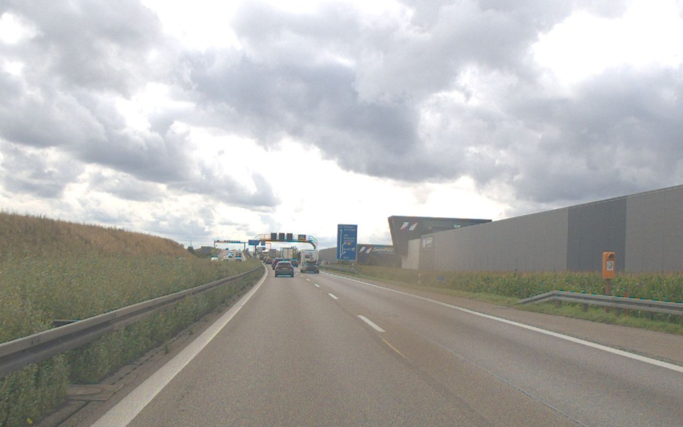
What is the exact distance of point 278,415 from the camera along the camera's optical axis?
905cm

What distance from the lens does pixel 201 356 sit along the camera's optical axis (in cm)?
1456

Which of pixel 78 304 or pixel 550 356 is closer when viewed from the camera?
pixel 78 304

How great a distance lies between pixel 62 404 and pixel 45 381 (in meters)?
0.45

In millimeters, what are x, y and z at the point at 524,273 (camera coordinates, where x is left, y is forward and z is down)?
(-10162, 51141, 3177)

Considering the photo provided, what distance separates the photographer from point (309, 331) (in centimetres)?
1967

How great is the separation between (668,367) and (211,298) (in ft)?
52.2

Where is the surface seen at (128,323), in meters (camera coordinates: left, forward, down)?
(3.26, 13.90, 1.60)

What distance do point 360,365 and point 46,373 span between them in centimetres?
548

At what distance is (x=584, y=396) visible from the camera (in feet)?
35.0

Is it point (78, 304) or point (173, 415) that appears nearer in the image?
point (173, 415)

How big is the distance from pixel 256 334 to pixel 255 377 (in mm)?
7123

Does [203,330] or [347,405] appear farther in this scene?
[203,330]

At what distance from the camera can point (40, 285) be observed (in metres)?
11.6

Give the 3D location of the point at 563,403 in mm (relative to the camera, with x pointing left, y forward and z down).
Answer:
(-2423, 10001, 1977)

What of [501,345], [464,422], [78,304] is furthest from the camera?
[501,345]

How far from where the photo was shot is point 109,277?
14.8m

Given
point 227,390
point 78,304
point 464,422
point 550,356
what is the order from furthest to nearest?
1. point 550,356
2. point 78,304
3. point 227,390
4. point 464,422

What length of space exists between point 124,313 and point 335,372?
10.7 ft

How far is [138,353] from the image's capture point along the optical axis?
46.0ft

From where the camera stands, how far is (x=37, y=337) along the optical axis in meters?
8.69

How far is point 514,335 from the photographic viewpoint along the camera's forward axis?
19595 millimetres

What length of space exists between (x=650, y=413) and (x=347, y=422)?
325 cm
